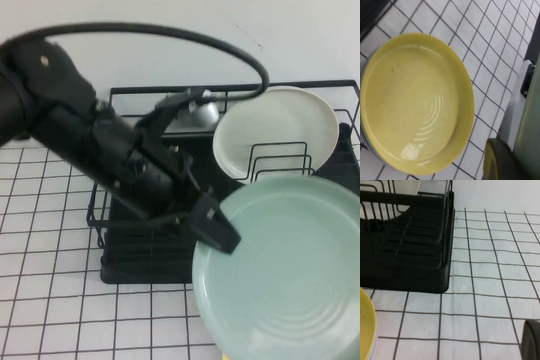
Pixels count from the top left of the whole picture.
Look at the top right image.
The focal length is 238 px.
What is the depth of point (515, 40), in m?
0.59
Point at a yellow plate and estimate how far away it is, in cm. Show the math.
Location: (415, 104)
Endpoints: (414, 33), (414, 174)
Size in the image = 174 − 33 = 141 px
Physical size ≈ 18.9 cm
Distance = focal length × physical size / size in the image = 238 × 18.9 / 141 = 31.9 cm
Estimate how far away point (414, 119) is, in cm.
34.2
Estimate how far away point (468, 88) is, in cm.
38.2
